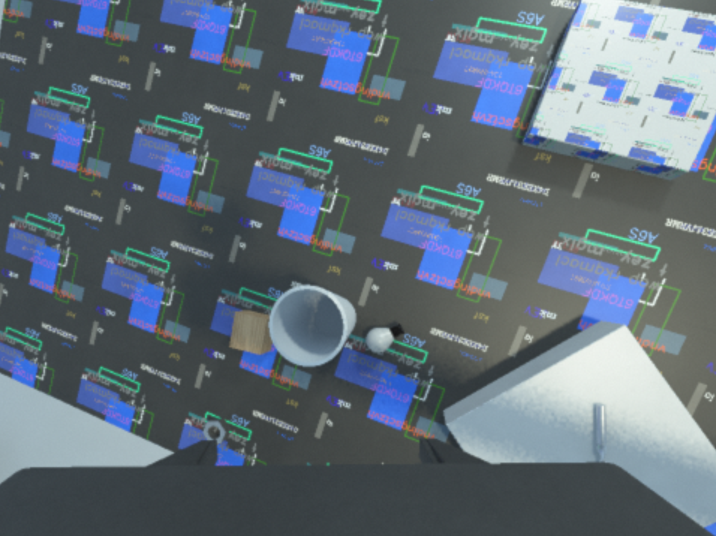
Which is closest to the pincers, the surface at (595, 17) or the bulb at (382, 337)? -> bulb at (382, 337)
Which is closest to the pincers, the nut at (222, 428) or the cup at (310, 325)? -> cup
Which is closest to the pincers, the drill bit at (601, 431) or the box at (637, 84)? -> drill bit
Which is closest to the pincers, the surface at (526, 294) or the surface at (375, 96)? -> surface at (526, 294)
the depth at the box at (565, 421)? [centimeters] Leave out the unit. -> 34.8
